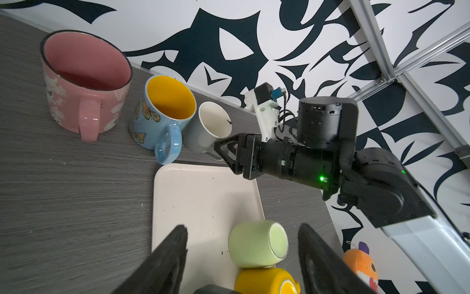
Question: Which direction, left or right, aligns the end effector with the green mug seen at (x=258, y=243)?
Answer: right

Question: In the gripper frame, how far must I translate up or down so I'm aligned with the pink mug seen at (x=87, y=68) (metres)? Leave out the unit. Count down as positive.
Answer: -0.068

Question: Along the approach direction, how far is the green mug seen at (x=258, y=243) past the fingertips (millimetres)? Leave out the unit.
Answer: 127

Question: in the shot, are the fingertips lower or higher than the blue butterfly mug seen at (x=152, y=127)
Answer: lower

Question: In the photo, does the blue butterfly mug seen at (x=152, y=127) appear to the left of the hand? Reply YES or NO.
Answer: YES

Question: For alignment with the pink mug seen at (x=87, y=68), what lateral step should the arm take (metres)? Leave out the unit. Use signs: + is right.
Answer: -0.224

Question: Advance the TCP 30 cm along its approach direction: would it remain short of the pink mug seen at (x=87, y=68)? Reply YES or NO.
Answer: NO

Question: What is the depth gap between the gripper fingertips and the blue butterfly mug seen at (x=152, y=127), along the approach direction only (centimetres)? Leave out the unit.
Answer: 18.4

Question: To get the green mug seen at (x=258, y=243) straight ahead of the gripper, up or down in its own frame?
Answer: down

